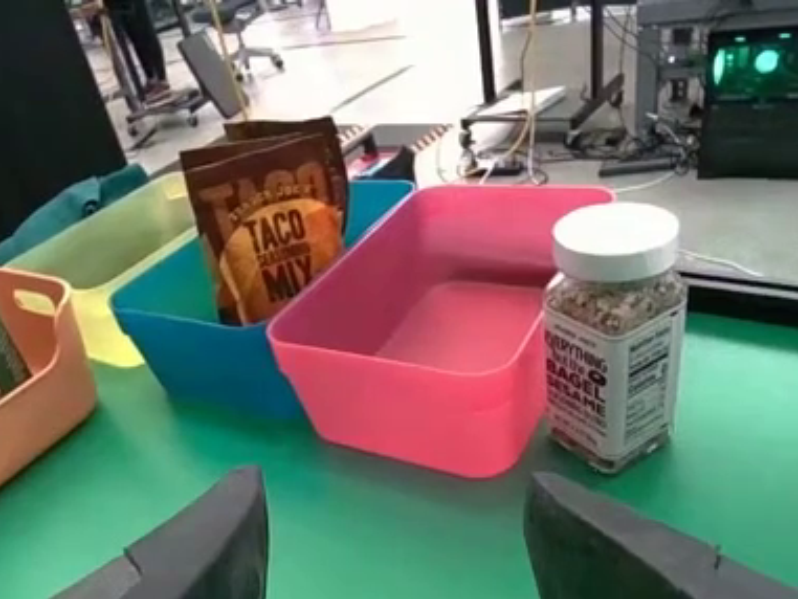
Which answer, left or right, is the mistaken side of the gripper where the white-lidded jar sits in the camera view?
left
From which side should air be blown at the white-lidded jar to move it toward the photo's middle, right or left?
right
